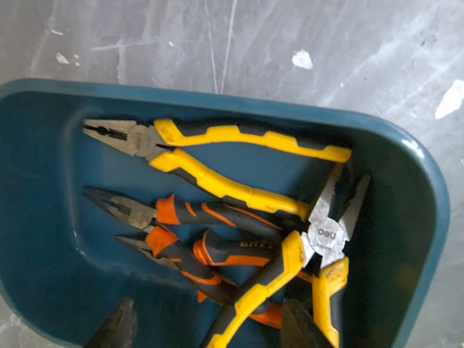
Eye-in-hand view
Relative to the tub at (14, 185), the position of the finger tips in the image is lower.
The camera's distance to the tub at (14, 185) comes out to 7 inches.
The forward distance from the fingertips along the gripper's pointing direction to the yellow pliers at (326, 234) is 2 inches.
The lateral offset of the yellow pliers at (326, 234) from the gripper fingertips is 3 inches right.
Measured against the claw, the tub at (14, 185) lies left.
